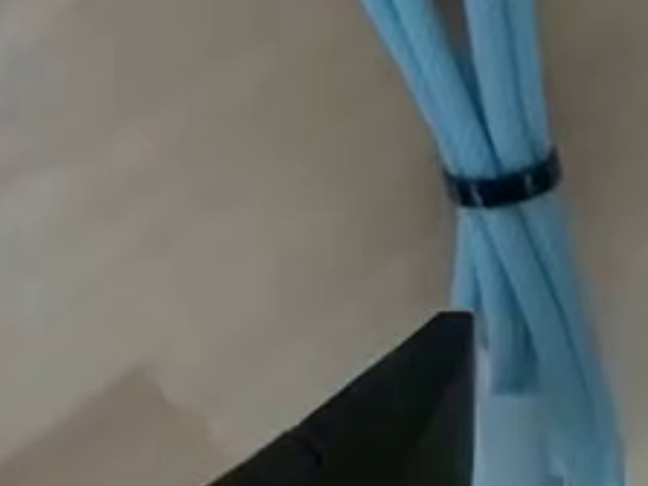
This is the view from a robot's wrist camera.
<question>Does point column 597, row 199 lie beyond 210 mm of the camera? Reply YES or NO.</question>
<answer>NO.</answer>
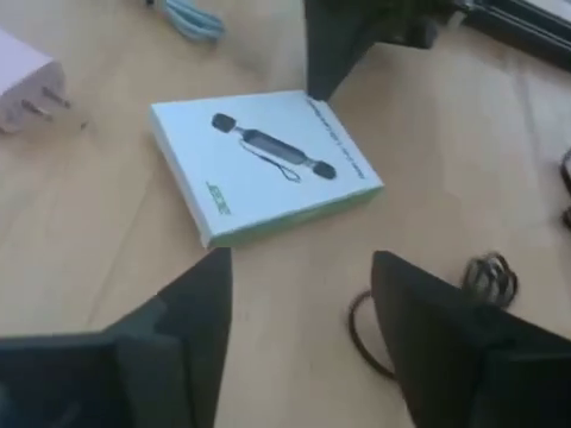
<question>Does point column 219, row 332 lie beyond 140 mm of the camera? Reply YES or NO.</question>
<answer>NO.</answer>
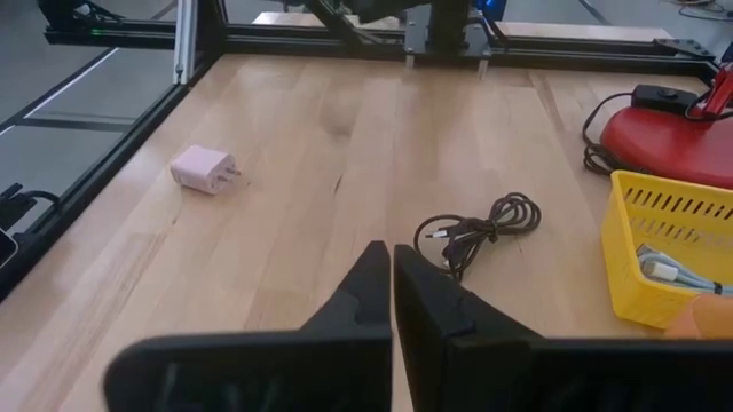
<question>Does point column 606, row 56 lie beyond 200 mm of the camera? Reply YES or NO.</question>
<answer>YES.</answer>
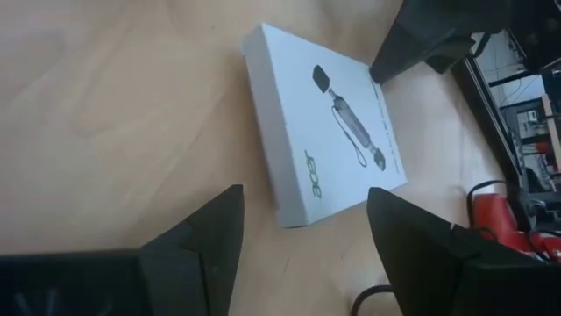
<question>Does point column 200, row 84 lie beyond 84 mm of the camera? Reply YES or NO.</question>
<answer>YES.</answer>
